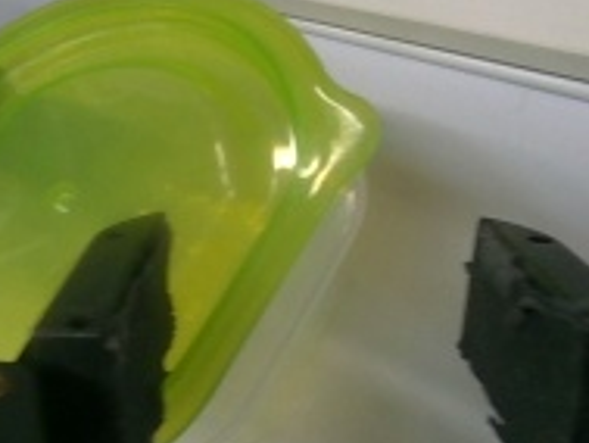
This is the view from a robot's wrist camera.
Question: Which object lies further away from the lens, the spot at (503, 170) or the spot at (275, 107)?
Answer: The spot at (503, 170) is the farther one.

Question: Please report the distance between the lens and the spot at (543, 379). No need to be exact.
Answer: Its depth is about 79 mm.

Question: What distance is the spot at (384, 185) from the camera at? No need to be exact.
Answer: It's about 178 mm away.

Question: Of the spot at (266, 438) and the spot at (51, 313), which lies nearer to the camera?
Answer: Should be the spot at (51, 313).

